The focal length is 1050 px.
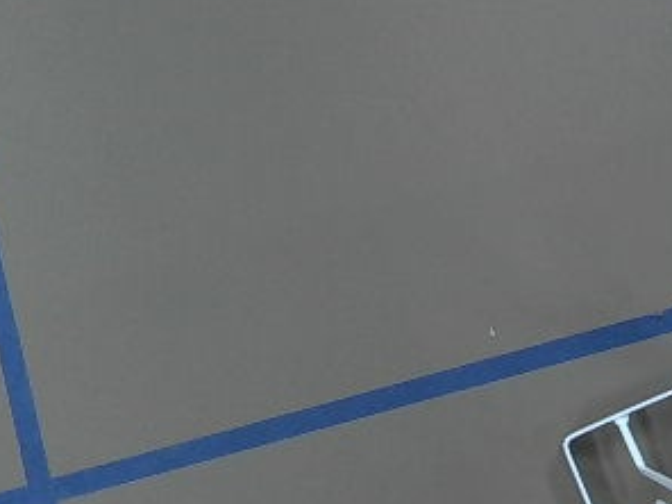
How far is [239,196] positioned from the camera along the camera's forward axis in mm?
469

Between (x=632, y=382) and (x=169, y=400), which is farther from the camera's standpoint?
(x=169, y=400)

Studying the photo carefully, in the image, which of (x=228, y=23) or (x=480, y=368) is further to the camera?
(x=228, y=23)

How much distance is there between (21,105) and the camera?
0.49m

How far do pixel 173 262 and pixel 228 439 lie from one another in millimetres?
80

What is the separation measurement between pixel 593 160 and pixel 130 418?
0.743ft

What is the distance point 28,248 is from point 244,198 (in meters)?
0.10

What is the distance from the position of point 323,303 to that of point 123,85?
13.2cm

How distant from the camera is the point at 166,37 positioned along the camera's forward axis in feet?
1.59

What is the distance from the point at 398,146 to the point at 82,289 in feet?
0.49

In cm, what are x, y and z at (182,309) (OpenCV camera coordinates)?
(-6.5, 2.5, 46.5)

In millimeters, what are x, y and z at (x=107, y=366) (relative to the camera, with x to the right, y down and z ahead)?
(-96, 49, 466)

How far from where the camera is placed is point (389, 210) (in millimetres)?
457

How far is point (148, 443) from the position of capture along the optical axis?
45.8 cm

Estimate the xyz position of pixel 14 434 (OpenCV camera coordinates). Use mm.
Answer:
(-135, 78, 468)

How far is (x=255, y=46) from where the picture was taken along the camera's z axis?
1.570 feet

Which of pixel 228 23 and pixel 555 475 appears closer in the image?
pixel 555 475

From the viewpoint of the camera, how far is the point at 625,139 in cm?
44.5

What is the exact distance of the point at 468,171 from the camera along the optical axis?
454mm

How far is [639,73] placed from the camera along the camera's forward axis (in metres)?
0.45

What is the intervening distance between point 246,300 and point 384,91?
0.356ft
